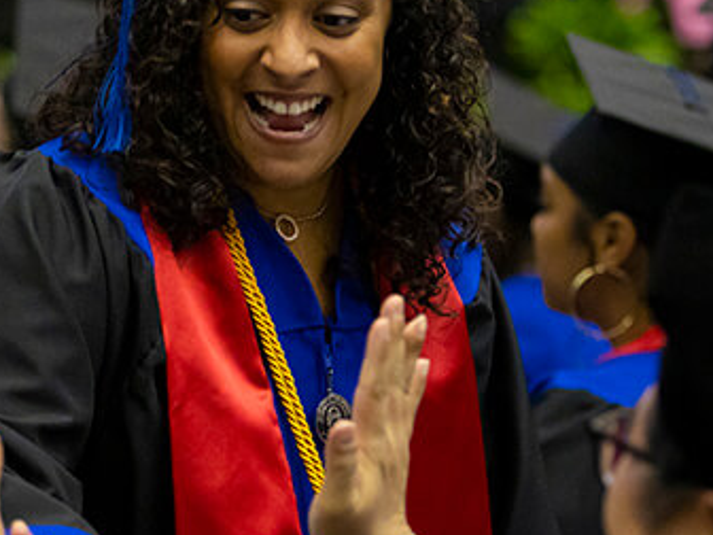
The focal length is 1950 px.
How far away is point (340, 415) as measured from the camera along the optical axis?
7.66 ft

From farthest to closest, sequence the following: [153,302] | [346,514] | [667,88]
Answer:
[667,88] > [153,302] > [346,514]

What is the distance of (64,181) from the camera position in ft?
7.41

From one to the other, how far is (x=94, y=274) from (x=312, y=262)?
0.37 meters

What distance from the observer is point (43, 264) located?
7.01ft

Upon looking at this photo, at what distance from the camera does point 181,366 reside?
222 cm

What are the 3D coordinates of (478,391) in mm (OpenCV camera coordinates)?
(151, 155, 2451)

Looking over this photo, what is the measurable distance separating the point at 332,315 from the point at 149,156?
315 mm

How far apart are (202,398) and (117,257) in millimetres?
188

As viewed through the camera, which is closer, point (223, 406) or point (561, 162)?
point (223, 406)

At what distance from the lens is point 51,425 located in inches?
81.5

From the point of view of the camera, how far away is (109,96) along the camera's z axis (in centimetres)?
237

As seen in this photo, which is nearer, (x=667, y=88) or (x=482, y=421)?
(x=482, y=421)

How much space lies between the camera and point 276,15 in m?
2.35

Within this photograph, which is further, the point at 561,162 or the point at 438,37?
the point at 561,162

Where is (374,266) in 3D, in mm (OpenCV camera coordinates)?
(22, -1, 2474)

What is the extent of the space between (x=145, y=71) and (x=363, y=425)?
62cm

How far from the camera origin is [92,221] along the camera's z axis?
7.34 feet

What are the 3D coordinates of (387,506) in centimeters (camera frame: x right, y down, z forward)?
(3, 23, 192)

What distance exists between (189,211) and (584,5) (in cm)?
925

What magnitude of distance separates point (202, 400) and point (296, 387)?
0.16 m

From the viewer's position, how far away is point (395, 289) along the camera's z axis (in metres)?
2.45

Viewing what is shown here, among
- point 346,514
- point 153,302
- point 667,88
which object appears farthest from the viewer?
point 667,88
